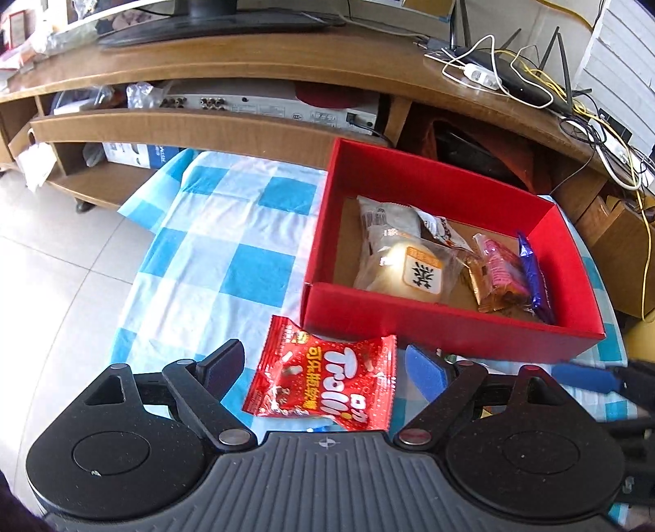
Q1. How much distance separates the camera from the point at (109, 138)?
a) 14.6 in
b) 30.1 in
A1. a)

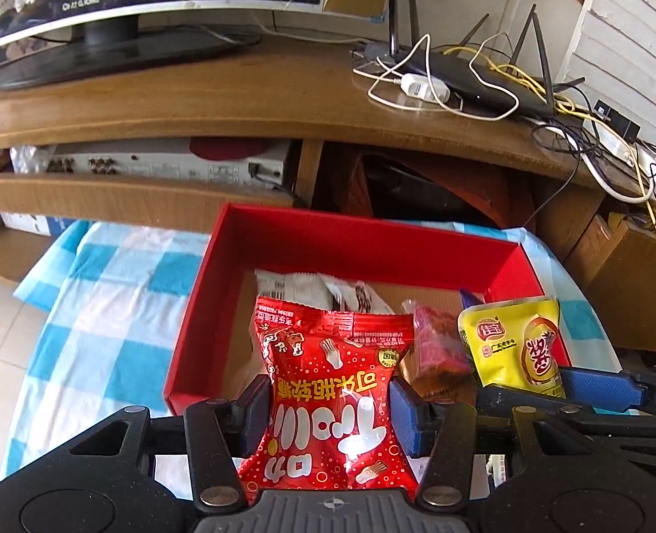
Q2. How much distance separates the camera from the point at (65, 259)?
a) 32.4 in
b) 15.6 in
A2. b)

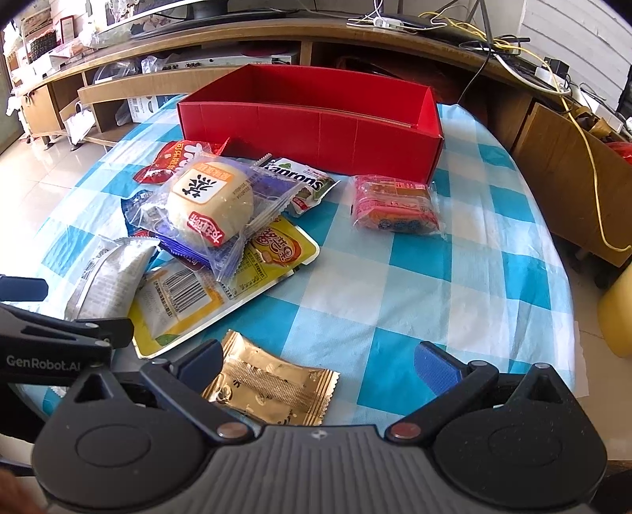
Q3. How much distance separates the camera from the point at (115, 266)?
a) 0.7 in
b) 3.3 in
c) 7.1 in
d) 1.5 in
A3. c)

